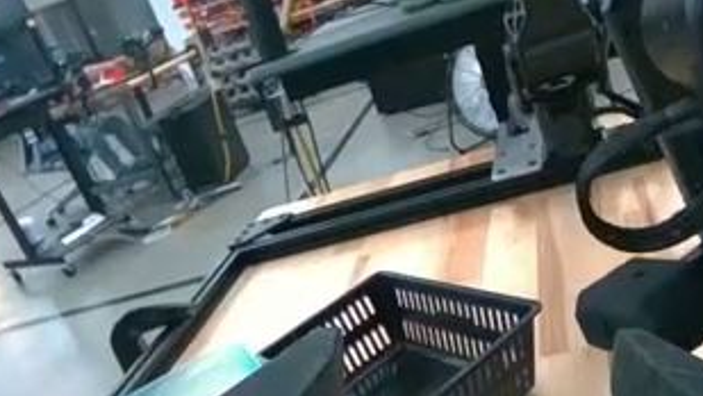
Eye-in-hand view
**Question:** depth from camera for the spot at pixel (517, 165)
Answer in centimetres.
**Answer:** 90.0

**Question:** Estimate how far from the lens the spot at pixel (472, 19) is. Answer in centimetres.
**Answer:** 139.7

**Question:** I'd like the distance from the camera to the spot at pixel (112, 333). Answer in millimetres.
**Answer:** 881

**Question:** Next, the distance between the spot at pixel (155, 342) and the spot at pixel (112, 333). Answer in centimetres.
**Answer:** 7.6

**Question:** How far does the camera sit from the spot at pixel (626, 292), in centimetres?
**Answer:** 32.2

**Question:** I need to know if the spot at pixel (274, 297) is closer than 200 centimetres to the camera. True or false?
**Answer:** True

